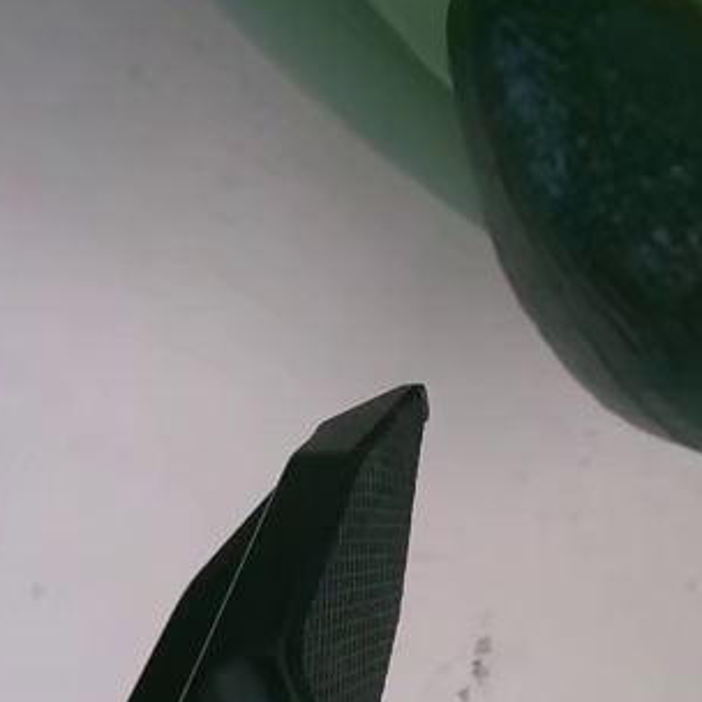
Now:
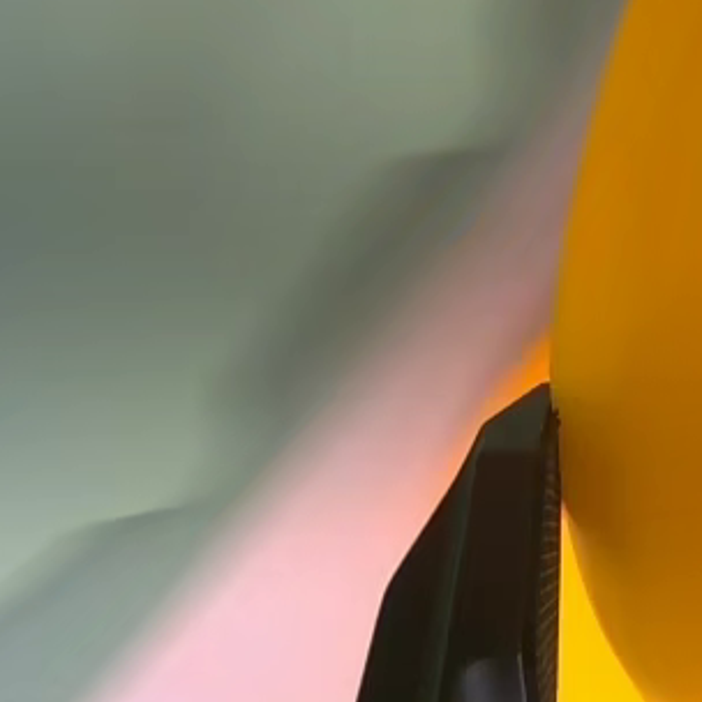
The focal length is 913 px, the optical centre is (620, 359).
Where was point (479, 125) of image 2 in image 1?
out of view
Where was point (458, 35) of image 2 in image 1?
out of view
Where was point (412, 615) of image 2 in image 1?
on the gripper
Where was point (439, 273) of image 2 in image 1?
out of view
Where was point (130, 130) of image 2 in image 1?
out of view
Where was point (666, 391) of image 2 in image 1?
out of view
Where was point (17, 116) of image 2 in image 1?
out of view
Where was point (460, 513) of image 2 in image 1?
on the gripper
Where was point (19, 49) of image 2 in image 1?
out of view
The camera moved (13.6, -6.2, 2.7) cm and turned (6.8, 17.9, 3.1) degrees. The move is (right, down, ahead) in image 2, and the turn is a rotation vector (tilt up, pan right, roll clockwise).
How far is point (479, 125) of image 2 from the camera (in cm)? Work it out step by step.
In image 1: out of view, so can't triangulate
Estimated depth ≈ 20.6 cm
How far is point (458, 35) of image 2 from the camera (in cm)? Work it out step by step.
In image 1: out of view, so can't triangulate
Estimated depth ≈ 19.9 cm
